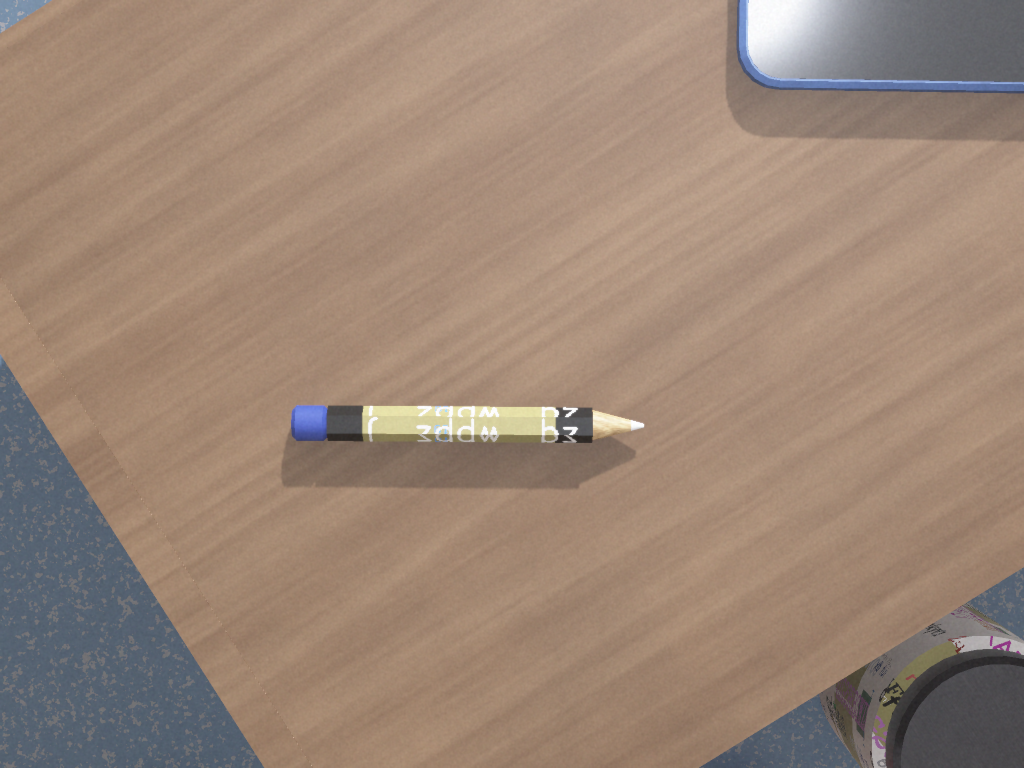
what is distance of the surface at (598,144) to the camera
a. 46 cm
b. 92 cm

a.

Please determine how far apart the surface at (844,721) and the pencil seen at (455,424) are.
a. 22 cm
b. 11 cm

a.

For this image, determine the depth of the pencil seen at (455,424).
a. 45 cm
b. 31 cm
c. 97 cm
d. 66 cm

a.

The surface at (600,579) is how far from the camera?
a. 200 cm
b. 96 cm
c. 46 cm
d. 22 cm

c.

